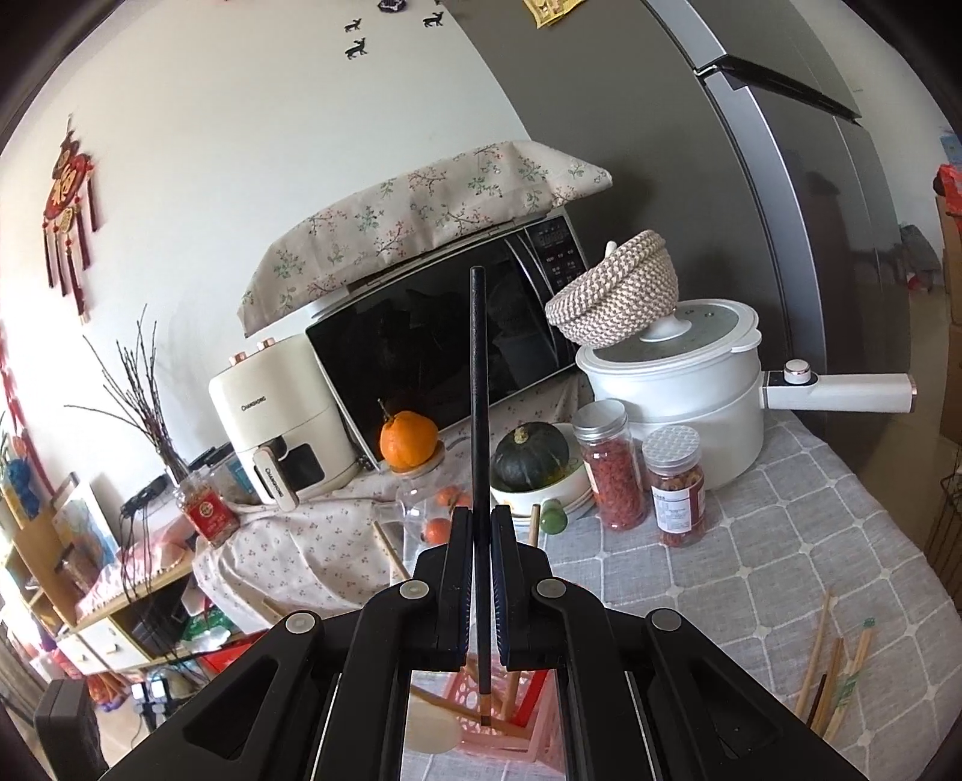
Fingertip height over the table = 240 mm
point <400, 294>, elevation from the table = 331 mm
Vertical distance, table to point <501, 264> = 308 mm
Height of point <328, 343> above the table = 318 mm
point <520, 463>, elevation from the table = 89 mm
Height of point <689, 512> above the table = 48 mm
